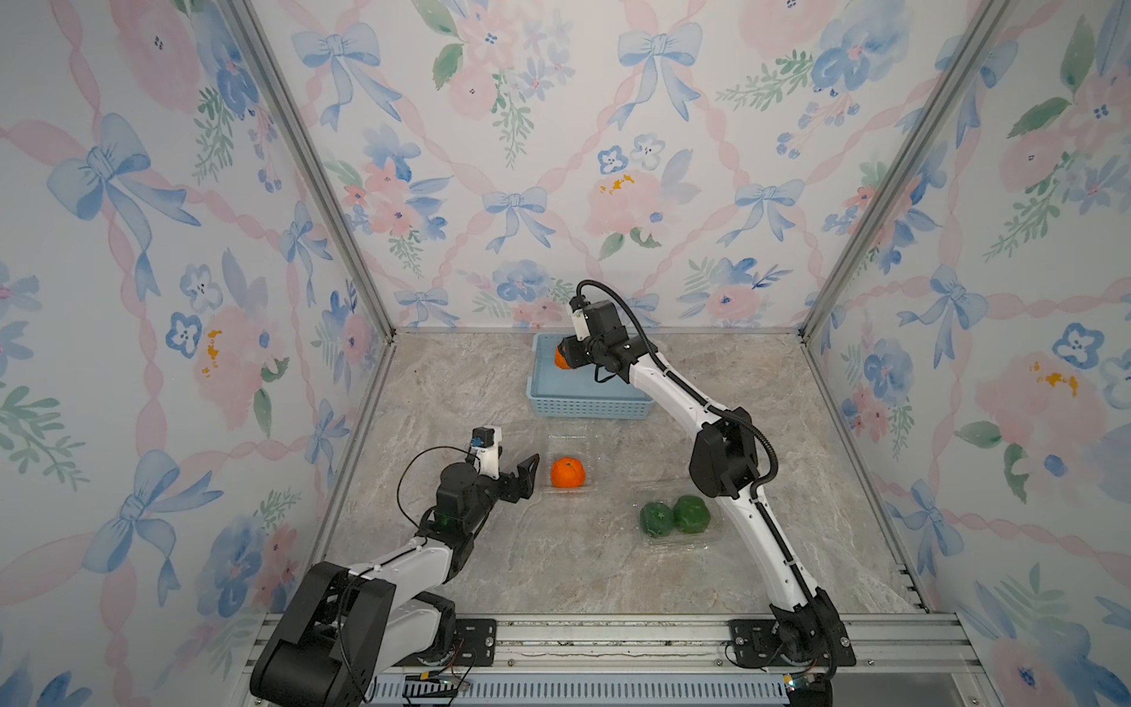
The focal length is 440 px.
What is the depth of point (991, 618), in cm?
72.3
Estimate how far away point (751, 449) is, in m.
0.681
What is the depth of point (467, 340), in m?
1.211
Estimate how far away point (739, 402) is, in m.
1.089
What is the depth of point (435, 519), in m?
0.693
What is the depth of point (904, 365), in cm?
91.7
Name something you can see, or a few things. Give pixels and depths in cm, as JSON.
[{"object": "aluminium mounting rail", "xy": [872, 668], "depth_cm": 74.3}]
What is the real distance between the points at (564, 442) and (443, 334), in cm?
48.3
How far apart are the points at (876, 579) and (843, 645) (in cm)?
15.0
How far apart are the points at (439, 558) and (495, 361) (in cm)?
61.8
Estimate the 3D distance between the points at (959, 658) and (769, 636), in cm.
31.9
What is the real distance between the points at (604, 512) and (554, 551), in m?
0.127
